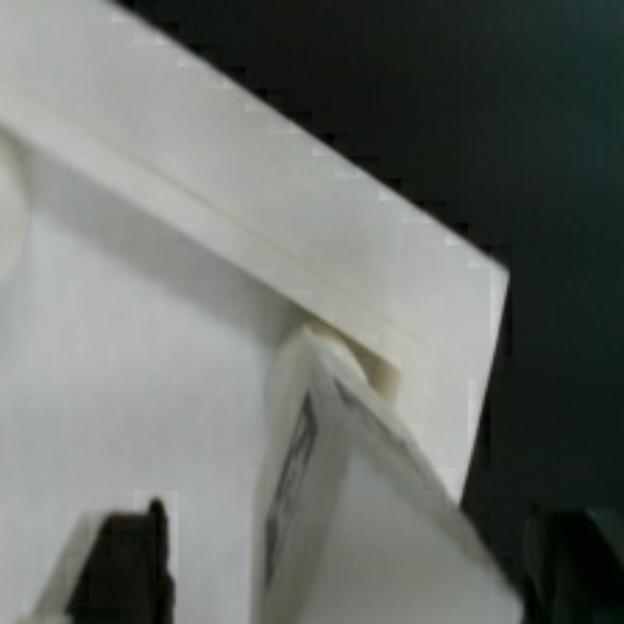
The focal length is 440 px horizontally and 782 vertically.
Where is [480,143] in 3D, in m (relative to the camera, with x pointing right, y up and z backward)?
(0.059, 0.033, -0.158)

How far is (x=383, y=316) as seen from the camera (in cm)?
13.0

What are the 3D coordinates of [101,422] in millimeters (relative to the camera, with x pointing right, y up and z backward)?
(-71, -21, -147)

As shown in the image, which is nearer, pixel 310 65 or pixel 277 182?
pixel 277 182

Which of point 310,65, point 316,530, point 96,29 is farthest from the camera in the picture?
point 310,65

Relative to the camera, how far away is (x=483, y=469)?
0.552 ft

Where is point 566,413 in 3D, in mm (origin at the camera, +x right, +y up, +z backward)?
(97, -23, -171)

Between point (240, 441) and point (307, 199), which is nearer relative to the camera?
point (307, 199)

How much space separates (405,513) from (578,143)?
139 millimetres

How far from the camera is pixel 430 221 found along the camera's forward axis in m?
0.13

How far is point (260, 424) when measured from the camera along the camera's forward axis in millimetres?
154

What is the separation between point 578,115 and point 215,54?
5.12 inches

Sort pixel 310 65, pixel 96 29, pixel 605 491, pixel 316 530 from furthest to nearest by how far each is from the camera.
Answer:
pixel 605 491, pixel 310 65, pixel 96 29, pixel 316 530

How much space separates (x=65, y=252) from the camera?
141 mm

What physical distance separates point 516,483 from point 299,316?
3.65 inches

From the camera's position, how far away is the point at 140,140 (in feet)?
0.38

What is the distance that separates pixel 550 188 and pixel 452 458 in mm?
72

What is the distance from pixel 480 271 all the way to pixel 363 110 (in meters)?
0.05

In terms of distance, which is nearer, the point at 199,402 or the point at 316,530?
the point at 316,530

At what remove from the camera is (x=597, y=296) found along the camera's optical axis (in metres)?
0.17

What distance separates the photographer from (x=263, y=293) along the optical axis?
5.90 inches

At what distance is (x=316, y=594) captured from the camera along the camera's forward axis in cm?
6.2

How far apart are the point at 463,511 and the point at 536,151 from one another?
80 millimetres
